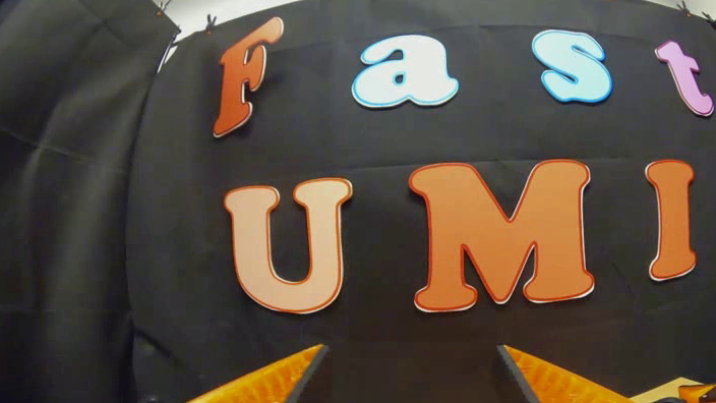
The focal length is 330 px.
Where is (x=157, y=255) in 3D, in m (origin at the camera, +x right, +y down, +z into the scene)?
(-0.518, 0.148, 0.704)

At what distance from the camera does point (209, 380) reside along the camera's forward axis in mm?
621

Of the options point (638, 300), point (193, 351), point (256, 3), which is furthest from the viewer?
point (256, 3)

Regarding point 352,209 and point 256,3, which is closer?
point 352,209

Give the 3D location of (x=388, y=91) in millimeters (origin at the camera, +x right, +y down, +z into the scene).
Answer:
(60, -282, 693)

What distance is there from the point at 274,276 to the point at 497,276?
45.8 cm

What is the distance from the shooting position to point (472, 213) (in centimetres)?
59.1

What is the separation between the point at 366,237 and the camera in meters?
0.637

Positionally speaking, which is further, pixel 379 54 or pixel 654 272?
pixel 379 54

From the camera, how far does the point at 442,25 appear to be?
696 mm

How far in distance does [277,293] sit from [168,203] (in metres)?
0.394

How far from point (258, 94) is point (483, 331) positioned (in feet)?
2.663

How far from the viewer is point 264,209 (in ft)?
2.293

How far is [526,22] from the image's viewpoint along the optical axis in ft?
2.123

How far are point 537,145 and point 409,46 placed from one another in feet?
1.331

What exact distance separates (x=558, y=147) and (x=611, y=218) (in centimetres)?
20.9

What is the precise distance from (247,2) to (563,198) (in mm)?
1208

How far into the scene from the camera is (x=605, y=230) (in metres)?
0.523

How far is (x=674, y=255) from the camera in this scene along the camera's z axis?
18.36 inches

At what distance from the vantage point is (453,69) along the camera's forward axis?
2.189 feet

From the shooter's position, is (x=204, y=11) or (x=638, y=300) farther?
(x=204, y=11)

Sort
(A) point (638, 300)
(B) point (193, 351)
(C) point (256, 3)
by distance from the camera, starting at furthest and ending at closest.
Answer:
(C) point (256, 3), (B) point (193, 351), (A) point (638, 300)

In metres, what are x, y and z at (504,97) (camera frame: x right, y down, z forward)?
(0.313, -0.265, 0.628)
